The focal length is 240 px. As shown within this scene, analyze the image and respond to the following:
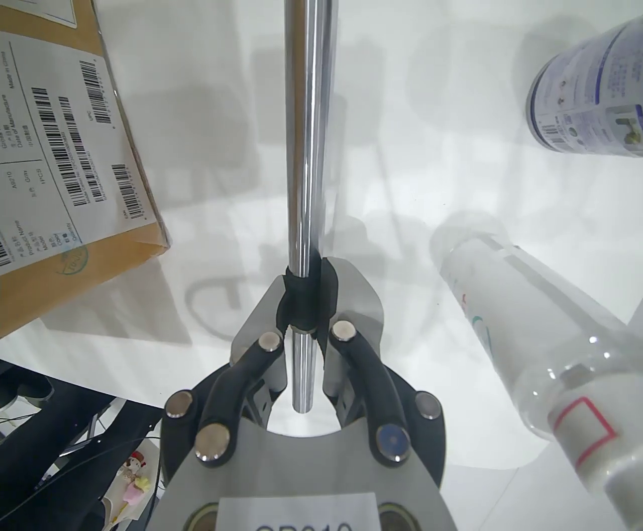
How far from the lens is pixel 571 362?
59mm

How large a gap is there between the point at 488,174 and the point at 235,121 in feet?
0.468

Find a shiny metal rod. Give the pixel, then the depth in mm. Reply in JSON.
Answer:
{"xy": [305, 125], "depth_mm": 81}

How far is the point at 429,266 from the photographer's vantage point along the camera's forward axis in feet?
0.494

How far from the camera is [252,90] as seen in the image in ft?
0.420

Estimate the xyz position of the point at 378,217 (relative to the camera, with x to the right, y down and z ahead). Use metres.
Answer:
(0.037, -0.027, 0.145)

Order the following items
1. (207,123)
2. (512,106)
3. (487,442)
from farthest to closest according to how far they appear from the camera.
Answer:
(487,442), (207,123), (512,106)

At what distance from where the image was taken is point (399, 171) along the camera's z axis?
13.1cm

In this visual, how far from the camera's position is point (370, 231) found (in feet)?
0.490

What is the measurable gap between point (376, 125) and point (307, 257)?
0.080m

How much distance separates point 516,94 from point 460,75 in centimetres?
2.8

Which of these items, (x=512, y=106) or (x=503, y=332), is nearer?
(x=503, y=332)

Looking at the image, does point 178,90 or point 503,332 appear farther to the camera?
point 178,90

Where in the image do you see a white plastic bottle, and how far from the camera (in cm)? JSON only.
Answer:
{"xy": [533, 328], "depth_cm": 7.2}

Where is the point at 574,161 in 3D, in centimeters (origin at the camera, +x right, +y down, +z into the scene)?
(13.0, -5.2, 11.1)

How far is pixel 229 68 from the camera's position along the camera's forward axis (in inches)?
4.92

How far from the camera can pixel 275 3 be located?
0.355 ft

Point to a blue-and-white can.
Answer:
(587, 105)

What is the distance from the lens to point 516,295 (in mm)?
84

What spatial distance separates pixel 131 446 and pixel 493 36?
1.082 m
